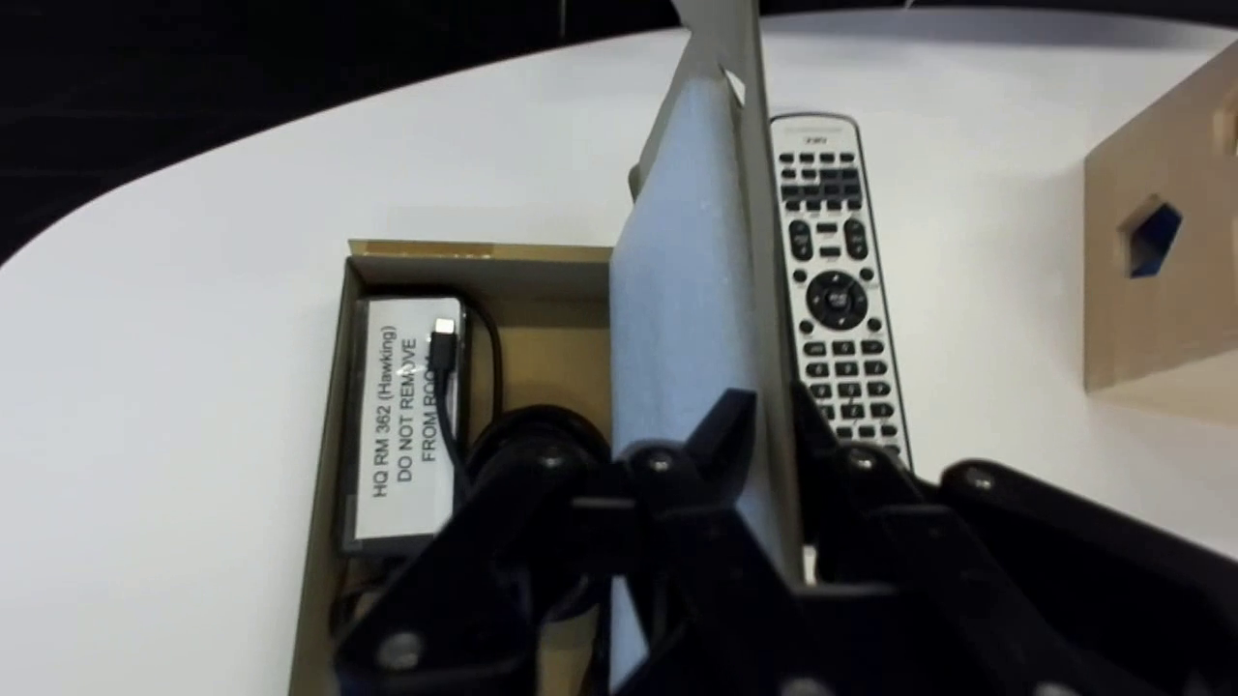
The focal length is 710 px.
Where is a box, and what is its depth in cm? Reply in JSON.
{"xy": [1163, 165], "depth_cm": 33.6}
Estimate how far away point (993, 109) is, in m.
0.402
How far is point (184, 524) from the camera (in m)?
0.306
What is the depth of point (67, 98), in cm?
115.9
